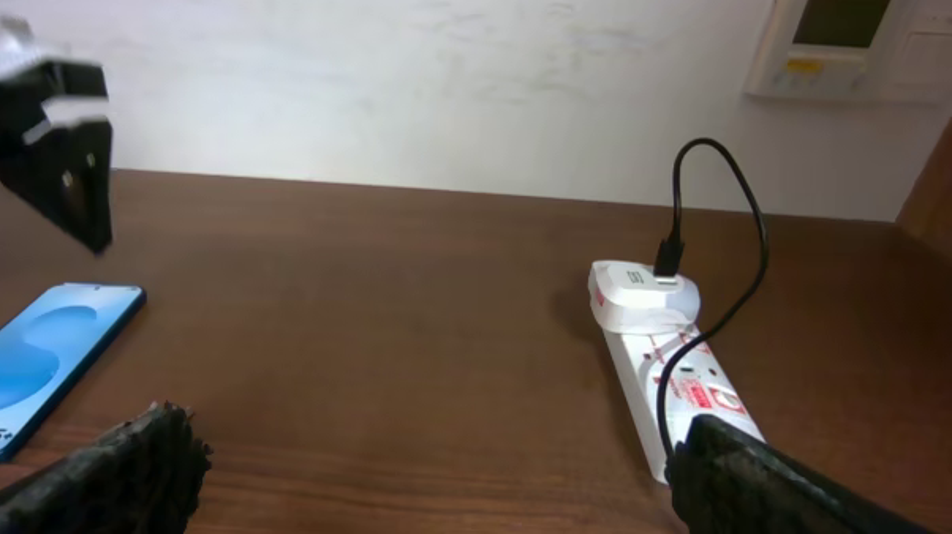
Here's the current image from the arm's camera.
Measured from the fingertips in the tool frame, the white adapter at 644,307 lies 136 mm right, 110 mm down and 228 mm forward.
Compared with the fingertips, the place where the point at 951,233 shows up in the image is higher.
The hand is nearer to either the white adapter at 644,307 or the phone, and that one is the white adapter.
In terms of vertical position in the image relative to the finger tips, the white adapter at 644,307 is further up.
